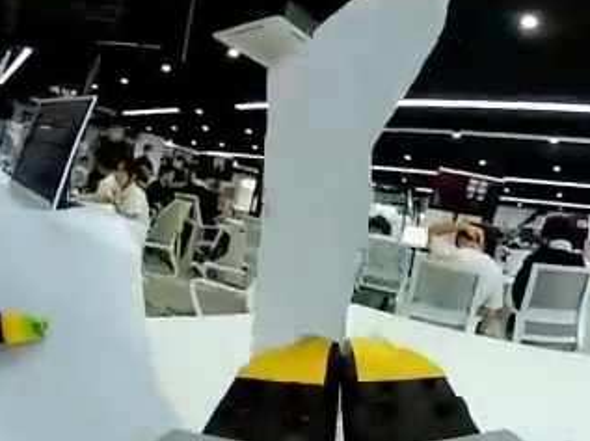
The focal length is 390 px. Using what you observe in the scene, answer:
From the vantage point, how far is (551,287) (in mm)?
1986

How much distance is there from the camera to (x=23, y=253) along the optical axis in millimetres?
336

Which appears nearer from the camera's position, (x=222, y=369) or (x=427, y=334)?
(x=222, y=369)

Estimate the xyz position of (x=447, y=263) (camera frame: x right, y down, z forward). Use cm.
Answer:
(89.4, 27.3, 220.4)

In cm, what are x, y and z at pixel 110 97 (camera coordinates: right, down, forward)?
(-280.7, -172.3, 521.8)

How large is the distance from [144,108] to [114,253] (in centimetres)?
542.1

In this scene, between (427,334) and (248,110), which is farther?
(248,110)

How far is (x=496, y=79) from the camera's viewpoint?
3544mm

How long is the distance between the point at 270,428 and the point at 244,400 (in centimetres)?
1.2

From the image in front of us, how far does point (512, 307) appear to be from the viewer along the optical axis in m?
2.159

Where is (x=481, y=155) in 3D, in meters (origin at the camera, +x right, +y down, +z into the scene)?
(2.445, -0.816, 4.711)

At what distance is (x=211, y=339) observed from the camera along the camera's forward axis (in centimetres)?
68.0

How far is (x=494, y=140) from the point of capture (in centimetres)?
461.4

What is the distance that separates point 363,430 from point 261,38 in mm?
3627

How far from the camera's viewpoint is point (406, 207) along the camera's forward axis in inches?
176.11

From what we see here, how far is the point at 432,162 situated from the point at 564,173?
6.596 feet

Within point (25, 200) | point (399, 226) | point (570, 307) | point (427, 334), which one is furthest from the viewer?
point (399, 226)

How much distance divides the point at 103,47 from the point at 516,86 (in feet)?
13.453

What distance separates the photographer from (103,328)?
344 mm

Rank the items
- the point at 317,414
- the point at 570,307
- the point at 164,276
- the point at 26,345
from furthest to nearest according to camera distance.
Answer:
the point at 164,276
the point at 570,307
the point at 26,345
the point at 317,414

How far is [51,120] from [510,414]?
1.067 metres

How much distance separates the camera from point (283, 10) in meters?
2.878

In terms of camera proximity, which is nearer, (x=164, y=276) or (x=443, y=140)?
(x=164, y=276)
